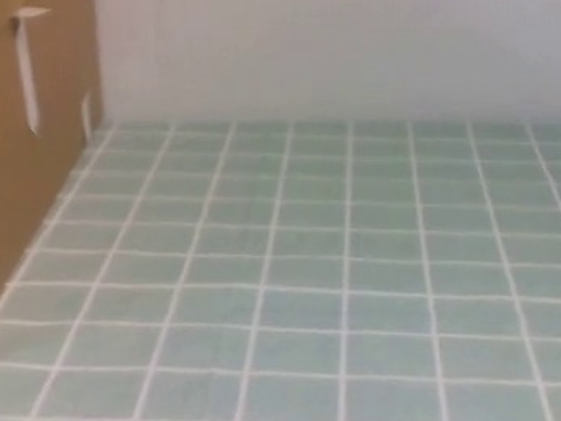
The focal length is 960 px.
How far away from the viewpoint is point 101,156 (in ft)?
2.496

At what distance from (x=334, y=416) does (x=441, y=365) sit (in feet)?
0.231

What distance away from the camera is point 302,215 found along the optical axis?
660 mm

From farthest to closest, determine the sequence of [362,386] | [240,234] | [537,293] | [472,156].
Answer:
[472,156] → [240,234] → [537,293] → [362,386]

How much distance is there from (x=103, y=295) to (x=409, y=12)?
360 mm

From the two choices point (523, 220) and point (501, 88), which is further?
point (501, 88)

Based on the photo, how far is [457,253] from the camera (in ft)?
1.989

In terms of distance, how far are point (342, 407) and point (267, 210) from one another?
0.224 metres

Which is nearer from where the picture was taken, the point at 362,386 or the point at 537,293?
the point at 362,386

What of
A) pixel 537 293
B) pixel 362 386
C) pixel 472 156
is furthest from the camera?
pixel 472 156

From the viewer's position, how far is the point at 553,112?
80.9cm

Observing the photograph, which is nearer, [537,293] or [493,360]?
[493,360]

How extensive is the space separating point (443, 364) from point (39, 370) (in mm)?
207

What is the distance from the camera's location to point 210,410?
467 millimetres

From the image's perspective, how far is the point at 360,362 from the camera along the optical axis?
50.1cm

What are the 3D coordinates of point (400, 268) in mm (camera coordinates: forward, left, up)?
(590, -73, -35)

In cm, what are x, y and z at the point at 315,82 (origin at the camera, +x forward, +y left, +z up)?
(80.9, -3.0, 10.8)

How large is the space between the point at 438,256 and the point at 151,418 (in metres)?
0.224

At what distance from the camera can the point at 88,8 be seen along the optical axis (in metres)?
0.749

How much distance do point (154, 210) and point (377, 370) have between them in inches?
9.32

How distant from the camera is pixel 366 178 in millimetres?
715

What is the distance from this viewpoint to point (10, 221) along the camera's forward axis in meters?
0.579

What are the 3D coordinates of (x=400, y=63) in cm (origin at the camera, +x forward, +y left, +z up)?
(79.7, -9.9, 12.2)
